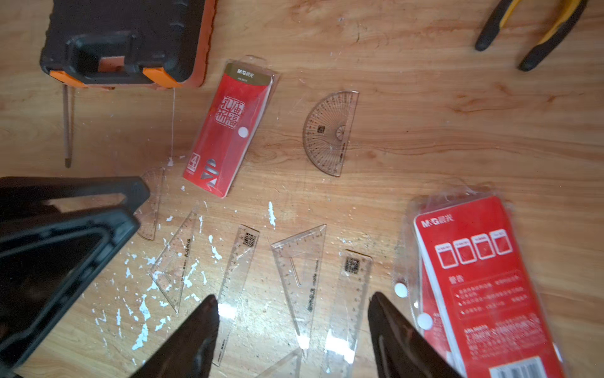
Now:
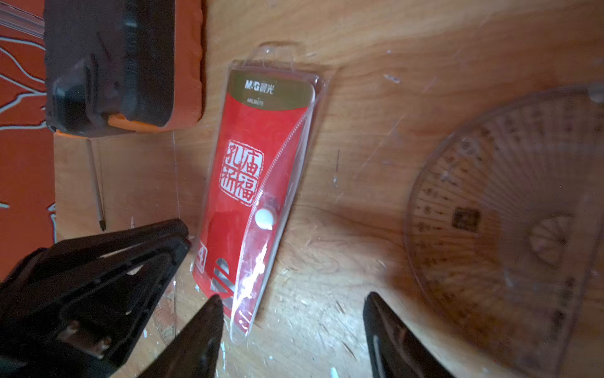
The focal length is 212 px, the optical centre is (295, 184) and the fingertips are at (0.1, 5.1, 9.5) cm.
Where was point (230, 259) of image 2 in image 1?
[217, 157]
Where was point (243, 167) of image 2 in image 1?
[232, 109]
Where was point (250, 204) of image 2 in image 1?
[234, 128]
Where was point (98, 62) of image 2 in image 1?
[145, 36]
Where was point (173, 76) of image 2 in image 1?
[195, 56]
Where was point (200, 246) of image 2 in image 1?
[193, 156]
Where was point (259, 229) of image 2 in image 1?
[240, 137]
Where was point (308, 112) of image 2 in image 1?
[268, 87]
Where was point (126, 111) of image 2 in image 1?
[169, 66]
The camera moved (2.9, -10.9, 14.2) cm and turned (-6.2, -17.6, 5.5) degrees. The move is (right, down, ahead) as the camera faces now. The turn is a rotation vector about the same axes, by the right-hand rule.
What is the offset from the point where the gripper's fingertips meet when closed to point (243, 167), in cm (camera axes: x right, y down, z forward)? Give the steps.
Match in image 1: (232, 109)
Lens distortion: small, but non-square pixels can throw off triangulation
Estimated depth ≈ 14.2 cm
Right of the camera = (x − centre x) × depth ÷ focal length = (243 − 295) × 14.2 ÷ 212 = -3.5 cm
Down from the camera = (y − centre y) × depth ÷ focal length = (167 − 184) × 14.2 ÷ 212 = -1.1 cm
From the fingertips = (right, down, depth) − fingertips = (-3.5, -1.1, 14.2) − (0.1, 5.1, 9.5) = (-3.6, -6.2, 4.7) cm
If I closed now, would that point be between the fingertips? no
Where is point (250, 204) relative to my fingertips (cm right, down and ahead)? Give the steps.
Match in image 1: (234, 128)
Lens distortion: small
Without the rotation = (234, 128) rotated by (6.2, 17.6, -5.5) degrees = (294, 109)
Disparity in y = 109 − 204 = -95 px
Pixels from centre = 109 − 184 = -75 px
Depth = (focal length × move down − pixels from centre × move ahead) ÷ disparity = (212 × (-10.9) − (-75) × 14.2) ÷ (-95) = (-2310.8 − (-1065)) ÷ (-95) = -1245.8 ÷ (-95) = 13.1 cm
Right of the camera = (x − centre x) × depth ÷ focal length = (250 − 295) × 13.1 ÷ 212 = -2.8 cm
Down from the camera = (y − centre y) × depth ÷ focal length = (204 − 184) × 13.1 ÷ 212 = 1.2 cm
From the fingertips = (right, down, depth) − fingertips = (-2.8, 1.2, 13.1) − (0.1, 5.1, 9.5) = (-2.9, -3.9, 3.6) cm
If I closed now, would that point be between the fingertips? no
